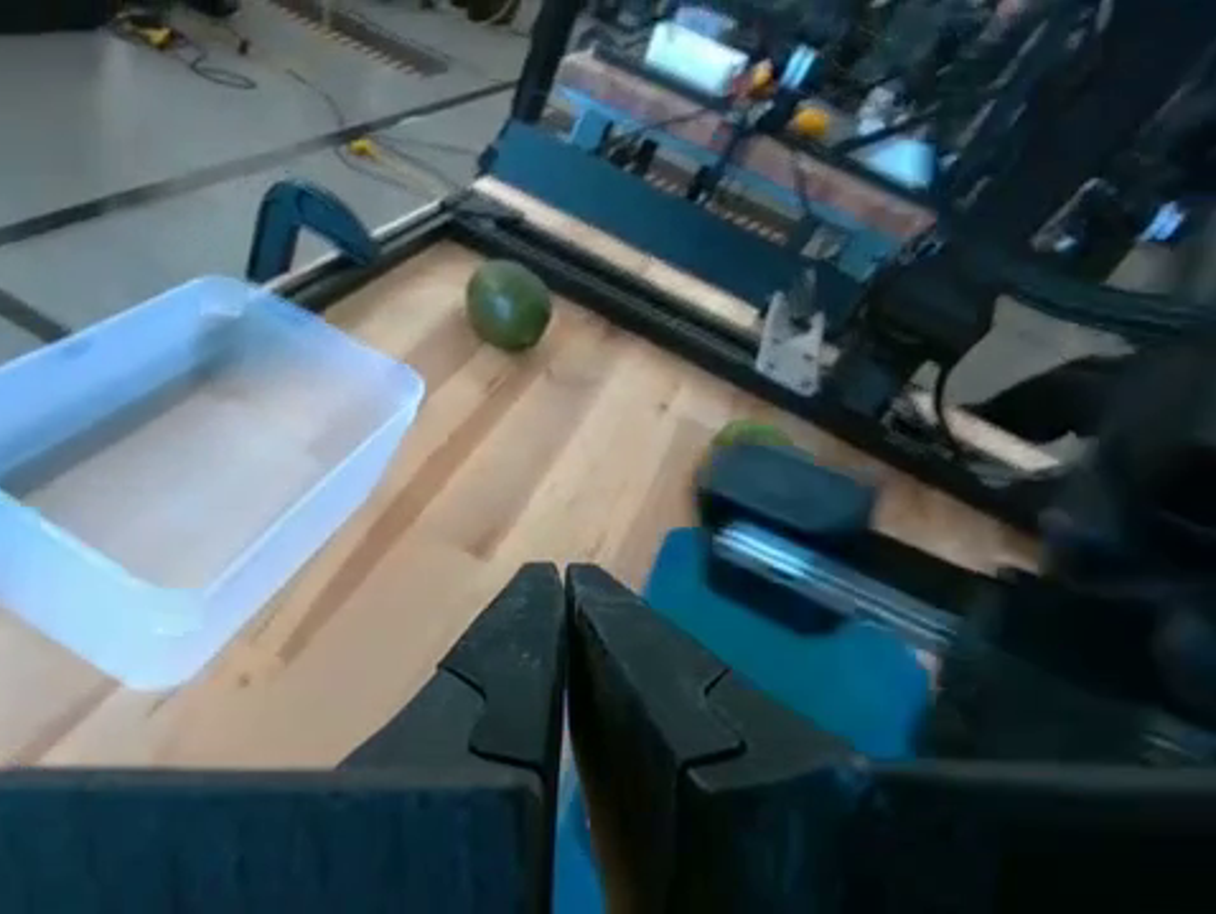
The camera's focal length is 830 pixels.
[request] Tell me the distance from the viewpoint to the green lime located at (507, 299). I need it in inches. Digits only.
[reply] 22.6
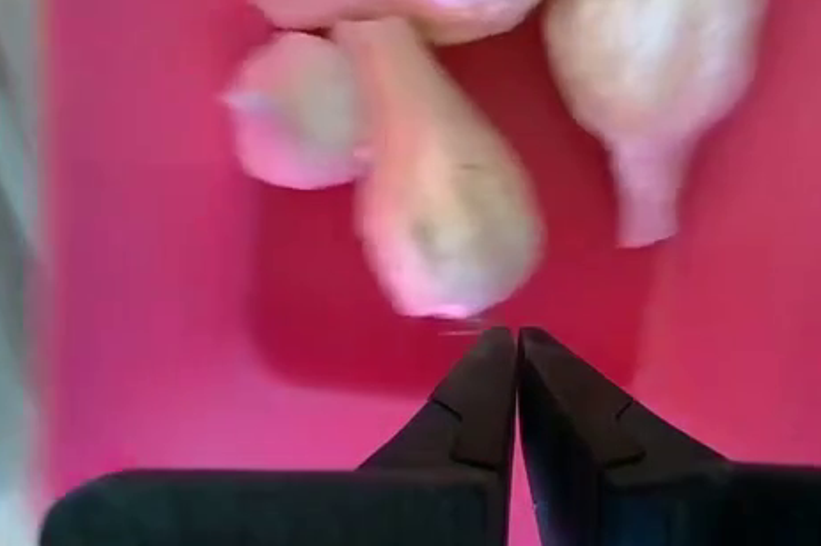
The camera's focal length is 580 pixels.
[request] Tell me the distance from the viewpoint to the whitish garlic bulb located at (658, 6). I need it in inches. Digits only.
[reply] 4.5
